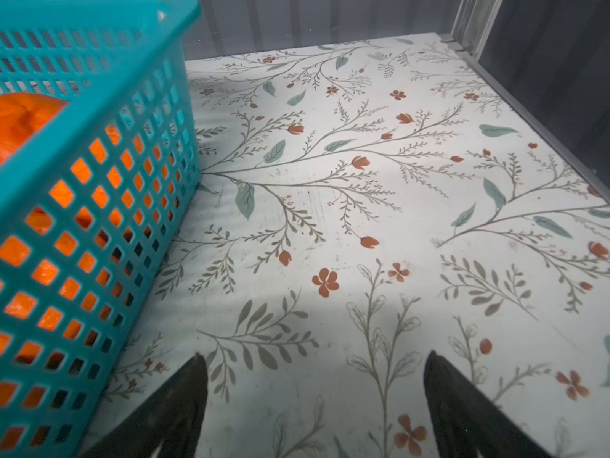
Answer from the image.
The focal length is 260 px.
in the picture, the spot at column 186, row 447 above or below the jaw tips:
Below.
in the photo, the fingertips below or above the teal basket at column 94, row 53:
Below.
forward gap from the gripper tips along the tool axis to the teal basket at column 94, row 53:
162 mm.
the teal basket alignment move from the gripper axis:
172 mm to the left / 110 mm up.
